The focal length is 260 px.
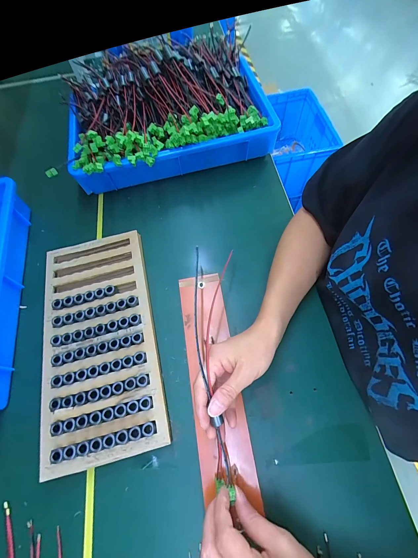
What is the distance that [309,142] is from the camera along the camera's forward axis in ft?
3.735

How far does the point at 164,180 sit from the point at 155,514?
55.8cm

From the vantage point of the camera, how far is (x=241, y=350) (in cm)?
32.4

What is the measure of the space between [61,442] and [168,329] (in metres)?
0.206

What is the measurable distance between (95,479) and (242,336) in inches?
10.78

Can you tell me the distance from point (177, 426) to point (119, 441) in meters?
0.078

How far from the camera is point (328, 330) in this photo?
0.400m

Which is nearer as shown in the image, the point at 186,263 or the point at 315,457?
the point at 315,457

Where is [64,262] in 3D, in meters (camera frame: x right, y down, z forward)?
(-0.263, -0.029, 0.465)

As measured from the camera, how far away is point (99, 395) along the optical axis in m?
0.363

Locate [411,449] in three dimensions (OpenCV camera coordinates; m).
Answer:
(0.263, 0.221, 0.332)

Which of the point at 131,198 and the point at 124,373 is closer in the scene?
the point at 124,373

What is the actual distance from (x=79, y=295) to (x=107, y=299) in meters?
0.048

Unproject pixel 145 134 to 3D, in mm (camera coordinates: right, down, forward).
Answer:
(-118, -269, 475)

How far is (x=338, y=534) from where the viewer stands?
0.301 meters

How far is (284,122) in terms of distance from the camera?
113.5 cm

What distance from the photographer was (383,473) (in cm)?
32.7

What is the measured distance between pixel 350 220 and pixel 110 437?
1.375 ft

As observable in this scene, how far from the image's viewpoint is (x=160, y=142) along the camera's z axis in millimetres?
483

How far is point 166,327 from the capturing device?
0.421 meters
